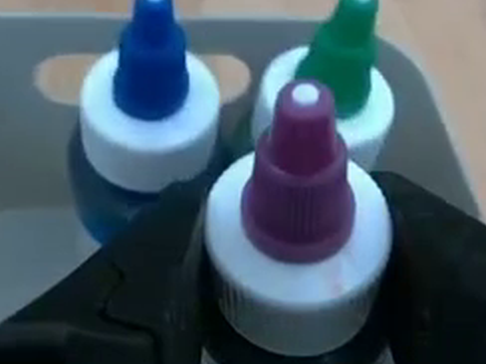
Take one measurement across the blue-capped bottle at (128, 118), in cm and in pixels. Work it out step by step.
Actual span ≈ 2.5 cm
Edge pixels: (79, 124), (218, 109)
Span in pixels = √((218 - 79)² + (124 - 109)²) = 140 px
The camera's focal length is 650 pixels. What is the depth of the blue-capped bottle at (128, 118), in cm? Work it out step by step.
Depth = focal length · actual span / span in pixels = 650 · 2.5 / 140 = 11.6 cm
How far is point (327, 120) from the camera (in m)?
0.072
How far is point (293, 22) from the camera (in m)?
0.167
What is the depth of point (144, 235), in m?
0.080
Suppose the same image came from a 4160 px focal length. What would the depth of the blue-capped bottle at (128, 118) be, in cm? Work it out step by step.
Depth = focal length · actual span / span in pixels = 4160 · 2.5 / 140 = 74.3 cm
